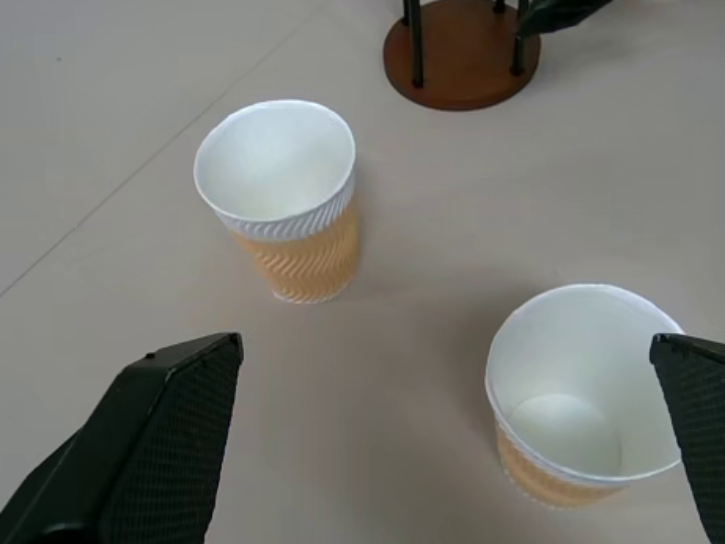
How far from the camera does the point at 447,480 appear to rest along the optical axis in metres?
0.284

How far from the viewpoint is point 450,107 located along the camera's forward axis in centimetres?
40.4

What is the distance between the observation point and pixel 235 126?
0.302 m

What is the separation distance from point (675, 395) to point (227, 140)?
9.84 inches

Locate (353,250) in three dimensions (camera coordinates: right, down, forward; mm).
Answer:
(-5, -11, 322)

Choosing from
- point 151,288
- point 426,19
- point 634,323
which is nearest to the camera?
point 634,323

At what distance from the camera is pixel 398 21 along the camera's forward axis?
455 millimetres

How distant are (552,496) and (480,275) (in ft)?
0.436

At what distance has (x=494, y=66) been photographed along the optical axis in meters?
0.410

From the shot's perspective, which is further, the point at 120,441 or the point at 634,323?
the point at 634,323

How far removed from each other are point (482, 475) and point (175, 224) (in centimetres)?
23.8

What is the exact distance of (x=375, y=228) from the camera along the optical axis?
0.367 m

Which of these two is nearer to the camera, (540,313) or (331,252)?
(540,313)

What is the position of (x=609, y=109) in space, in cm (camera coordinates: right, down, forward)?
(15.5, -10.2, 38.8)

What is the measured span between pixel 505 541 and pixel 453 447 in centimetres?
4.8

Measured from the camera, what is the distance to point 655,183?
0.354 m

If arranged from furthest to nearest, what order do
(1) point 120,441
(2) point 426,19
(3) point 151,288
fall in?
(2) point 426,19 → (3) point 151,288 → (1) point 120,441

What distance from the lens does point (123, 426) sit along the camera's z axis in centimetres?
6.7

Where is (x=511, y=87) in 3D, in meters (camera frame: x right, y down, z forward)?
(0.096, -0.118, 0.400)

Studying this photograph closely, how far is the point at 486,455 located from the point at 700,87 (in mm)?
275

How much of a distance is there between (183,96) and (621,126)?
29.9cm

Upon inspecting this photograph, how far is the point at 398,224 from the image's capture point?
0.366 meters

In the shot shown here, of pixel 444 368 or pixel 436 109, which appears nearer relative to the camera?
pixel 444 368
